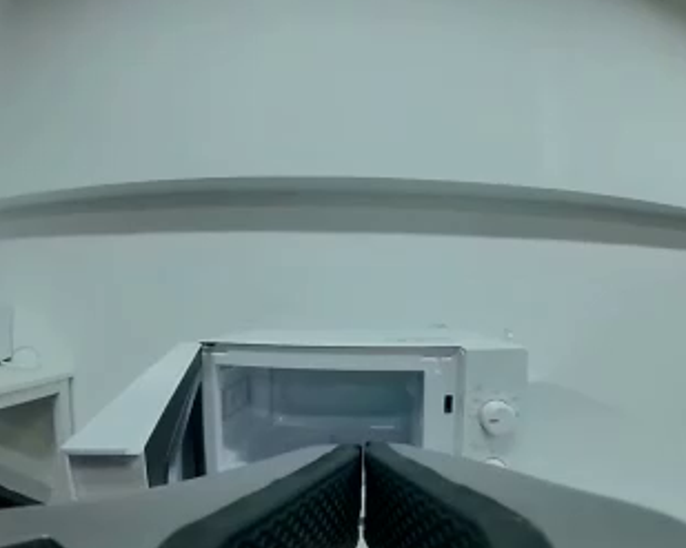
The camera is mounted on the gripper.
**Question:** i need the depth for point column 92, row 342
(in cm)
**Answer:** Maybe 119.0 centimeters.

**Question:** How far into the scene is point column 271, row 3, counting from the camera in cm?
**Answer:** Point column 271, row 3 sits about 115.8 centimeters away.

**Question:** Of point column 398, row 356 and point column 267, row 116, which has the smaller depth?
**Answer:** It's point column 398, row 356.

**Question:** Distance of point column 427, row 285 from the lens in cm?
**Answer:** Roughly 118.7 centimeters.

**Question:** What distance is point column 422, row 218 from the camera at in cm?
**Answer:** Somewhere near 121.0 centimeters.

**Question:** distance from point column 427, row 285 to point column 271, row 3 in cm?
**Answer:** They're about 130.4 centimeters apart.

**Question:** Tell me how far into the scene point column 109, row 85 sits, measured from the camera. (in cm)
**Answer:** I'd say 113.6 centimeters.

